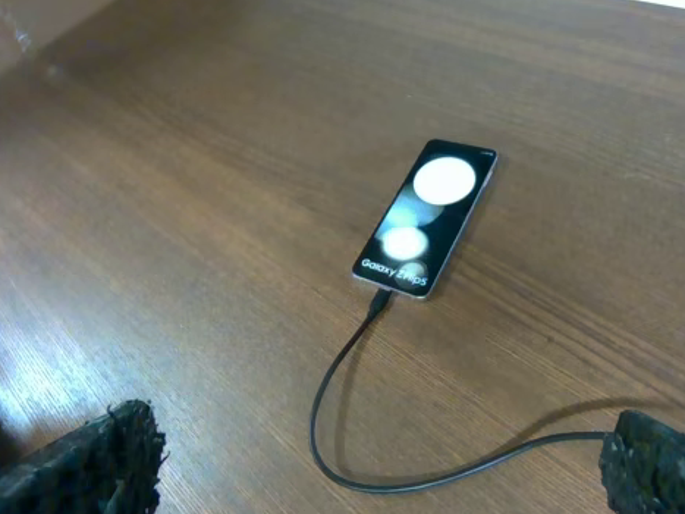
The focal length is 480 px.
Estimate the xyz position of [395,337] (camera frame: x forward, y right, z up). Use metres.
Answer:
(0.362, 0.041, -0.061)

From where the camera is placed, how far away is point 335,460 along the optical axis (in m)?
0.324

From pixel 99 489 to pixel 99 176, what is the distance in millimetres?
575

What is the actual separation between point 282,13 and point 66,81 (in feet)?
1.121

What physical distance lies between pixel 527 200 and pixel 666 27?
28.1 cm

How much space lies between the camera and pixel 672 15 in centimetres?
48.0

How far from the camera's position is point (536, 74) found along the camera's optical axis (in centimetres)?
48.5

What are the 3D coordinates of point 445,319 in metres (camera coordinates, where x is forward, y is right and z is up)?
(0.358, 0.079, -0.047)

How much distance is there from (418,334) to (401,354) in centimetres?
2.1

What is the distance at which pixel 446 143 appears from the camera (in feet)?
1.487

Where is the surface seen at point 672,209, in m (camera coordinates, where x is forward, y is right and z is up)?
(0.354, 0.263, 0.038)

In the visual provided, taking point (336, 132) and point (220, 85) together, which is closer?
point (336, 132)

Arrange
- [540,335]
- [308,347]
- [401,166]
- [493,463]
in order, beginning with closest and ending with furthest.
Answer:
[493,463] → [540,335] → [308,347] → [401,166]

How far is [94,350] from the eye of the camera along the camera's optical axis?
1.434ft

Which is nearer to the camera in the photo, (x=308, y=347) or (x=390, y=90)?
(x=308, y=347)

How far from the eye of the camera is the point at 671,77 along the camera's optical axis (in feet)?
1.417

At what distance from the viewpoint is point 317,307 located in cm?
39.6

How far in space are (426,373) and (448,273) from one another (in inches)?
3.35

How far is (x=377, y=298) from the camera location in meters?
0.383

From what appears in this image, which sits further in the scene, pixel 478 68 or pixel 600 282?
pixel 478 68

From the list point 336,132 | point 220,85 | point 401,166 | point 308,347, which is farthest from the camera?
point 220,85

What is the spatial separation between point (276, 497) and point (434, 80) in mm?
437

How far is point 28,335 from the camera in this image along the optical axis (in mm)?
470
